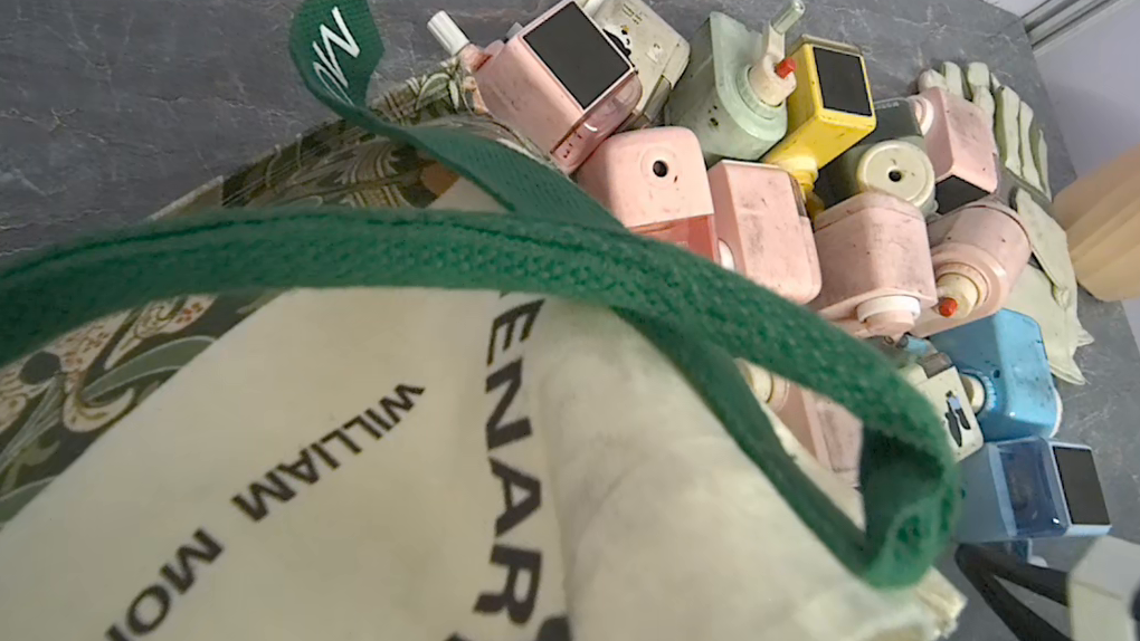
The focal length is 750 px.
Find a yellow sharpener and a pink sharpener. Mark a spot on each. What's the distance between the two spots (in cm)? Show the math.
Yellow sharpener: at (833, 99), depth ≈ 44.6 cm
Pink sharpener: at (766, 239), depth ≈ 40.0 cm
Gap across the image ≈ 9.3 cm
Depth gap = 44.6 - 40.0 = 4.6 cm
Total distance = √(gap across the image² + depth gap²) = √(9.3² + 4.6²) = 10.4 cm
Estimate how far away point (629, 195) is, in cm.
34.6
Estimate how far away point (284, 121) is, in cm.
36.7
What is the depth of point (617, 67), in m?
0.357
